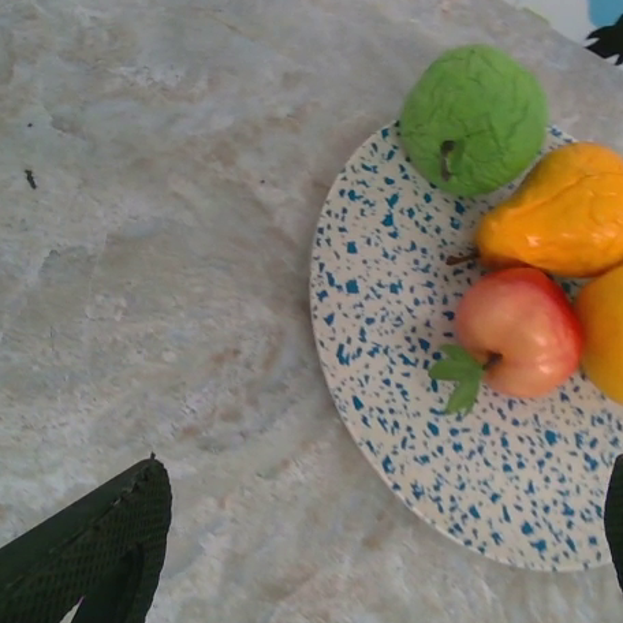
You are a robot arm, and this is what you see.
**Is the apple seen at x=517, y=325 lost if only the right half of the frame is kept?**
No.

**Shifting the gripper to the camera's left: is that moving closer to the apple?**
No.

